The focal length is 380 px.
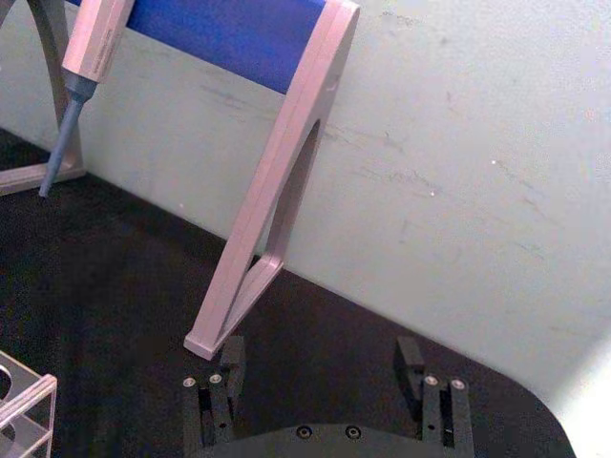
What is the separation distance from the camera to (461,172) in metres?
0.37

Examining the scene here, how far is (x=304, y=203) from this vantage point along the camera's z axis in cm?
42.4

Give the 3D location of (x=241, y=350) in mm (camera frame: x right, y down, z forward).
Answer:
(-25, 49, 152)

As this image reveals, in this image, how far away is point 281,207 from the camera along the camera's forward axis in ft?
1.25

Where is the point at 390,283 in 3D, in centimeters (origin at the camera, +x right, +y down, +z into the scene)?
(10.0, 6.2, 42.9)

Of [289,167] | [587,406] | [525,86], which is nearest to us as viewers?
[289,167]

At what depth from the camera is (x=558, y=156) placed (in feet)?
1.13

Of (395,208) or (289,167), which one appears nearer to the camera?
(289,167)

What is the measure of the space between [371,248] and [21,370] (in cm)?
32.3

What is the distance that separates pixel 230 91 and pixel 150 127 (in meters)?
0.12

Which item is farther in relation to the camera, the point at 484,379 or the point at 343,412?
the point at 484,379

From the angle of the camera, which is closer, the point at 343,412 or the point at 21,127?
the point at 343,412

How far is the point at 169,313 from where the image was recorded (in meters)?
0.33

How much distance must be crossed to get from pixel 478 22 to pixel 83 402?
0.42m

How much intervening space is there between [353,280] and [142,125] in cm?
31.2

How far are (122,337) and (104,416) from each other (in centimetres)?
6.6

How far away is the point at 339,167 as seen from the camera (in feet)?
1.31

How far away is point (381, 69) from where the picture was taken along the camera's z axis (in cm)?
35.7

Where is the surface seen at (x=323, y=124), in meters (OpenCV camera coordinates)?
(0.016, -0.085, 0.304)

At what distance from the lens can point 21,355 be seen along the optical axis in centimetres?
25.4

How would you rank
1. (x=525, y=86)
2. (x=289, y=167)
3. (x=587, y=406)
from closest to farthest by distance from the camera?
(x=289, y=167) → (x=525, y=86) → (x=587, y=406)

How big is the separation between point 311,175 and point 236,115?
0.11 metres

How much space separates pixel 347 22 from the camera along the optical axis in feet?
0.81
